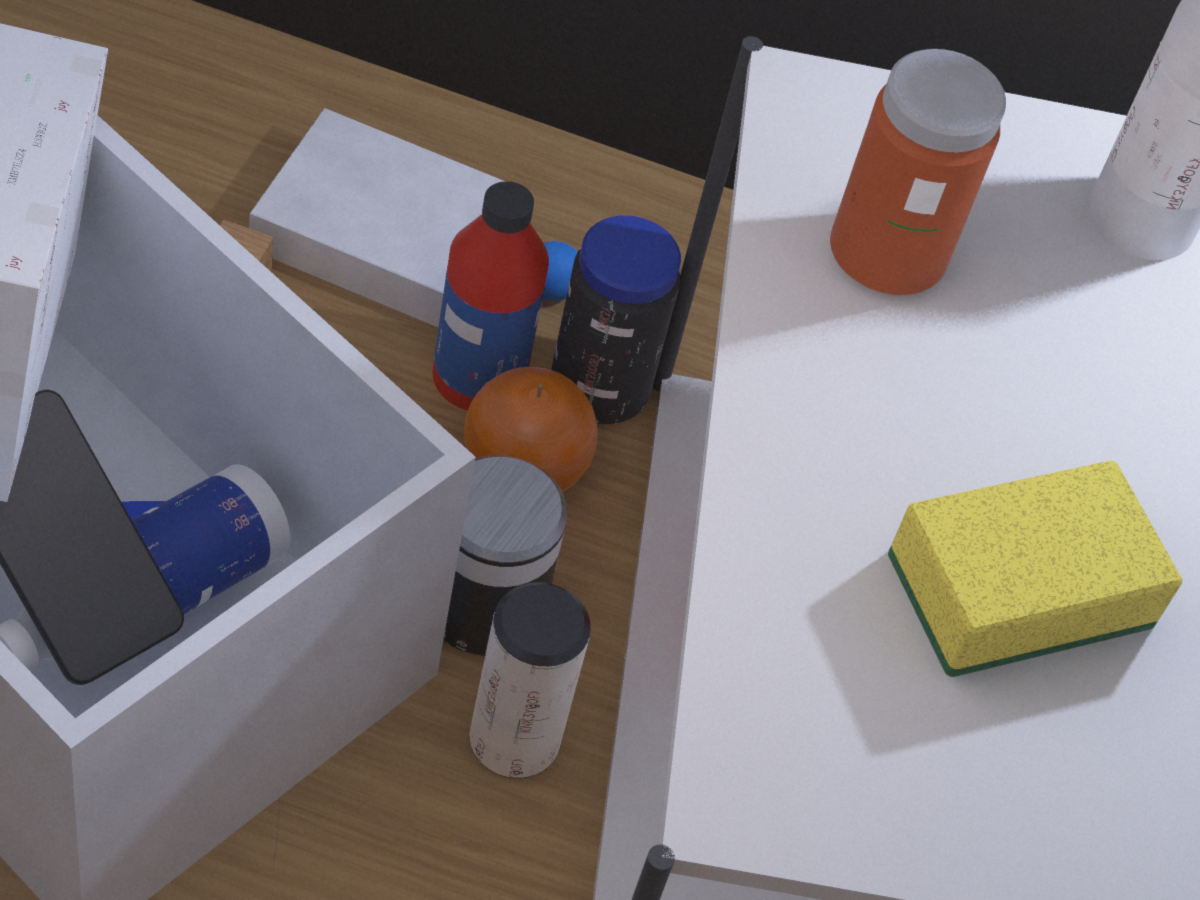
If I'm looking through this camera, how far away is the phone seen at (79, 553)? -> The camera is 4.1 feet from the phone seen at (79, 553).
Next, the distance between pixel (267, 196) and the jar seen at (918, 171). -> It comes to 1.8 feet.
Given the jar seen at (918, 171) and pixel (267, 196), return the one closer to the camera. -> It looks like the jar seen at (918, 171) is nearer.
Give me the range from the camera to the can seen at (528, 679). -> Approximately 4.1 feet.
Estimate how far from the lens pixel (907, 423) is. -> It's about 3.8 feet away.
